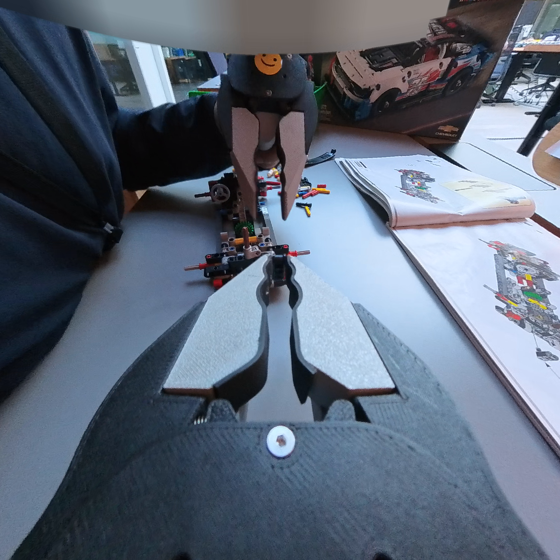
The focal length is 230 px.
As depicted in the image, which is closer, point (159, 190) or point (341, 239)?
point (341, 239)

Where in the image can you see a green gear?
(241, 225)

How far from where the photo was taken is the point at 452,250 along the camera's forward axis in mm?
275

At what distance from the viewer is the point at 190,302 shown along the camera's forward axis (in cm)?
23.3

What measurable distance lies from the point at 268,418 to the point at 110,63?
5644 mm

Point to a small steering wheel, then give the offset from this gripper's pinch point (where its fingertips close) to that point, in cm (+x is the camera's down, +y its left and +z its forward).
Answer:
[220, 192], offset (-9.7, 7.5, 14.4)

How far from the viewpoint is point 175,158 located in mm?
332

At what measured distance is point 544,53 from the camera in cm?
141.6

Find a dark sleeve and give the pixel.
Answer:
[169, 142]

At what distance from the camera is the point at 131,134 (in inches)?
12.63

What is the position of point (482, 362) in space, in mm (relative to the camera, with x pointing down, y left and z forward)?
(65, -161, 186)

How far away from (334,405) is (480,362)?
0.641 ft

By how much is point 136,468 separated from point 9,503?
0.175m

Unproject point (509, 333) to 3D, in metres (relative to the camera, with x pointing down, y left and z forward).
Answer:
(0.045, -0.193, 0.198)

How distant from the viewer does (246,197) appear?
0.223 m

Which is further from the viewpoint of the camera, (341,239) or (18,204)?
(341,239)

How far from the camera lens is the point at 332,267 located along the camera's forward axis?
266mm

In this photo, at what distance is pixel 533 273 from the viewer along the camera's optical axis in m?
0.246

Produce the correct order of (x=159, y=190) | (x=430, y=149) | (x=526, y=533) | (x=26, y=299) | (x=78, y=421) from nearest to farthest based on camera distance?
1. (x=526, y=533)
2. (x=78, y=421)
3. (x=26, y=299)
4. (x=159, y=190)
5. (x=430, y=149)

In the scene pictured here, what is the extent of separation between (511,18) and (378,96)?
0.807ft

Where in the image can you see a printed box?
(409, 82)
